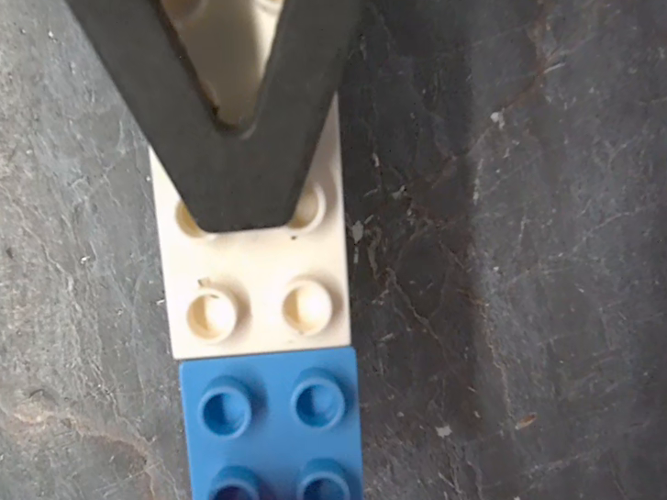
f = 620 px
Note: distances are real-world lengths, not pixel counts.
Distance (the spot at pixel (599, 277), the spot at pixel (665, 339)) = 3 centimeters
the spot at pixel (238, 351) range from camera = 10 centimeters
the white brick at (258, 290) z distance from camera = 10 centimeters
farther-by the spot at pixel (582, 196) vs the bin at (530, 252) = No bin in view
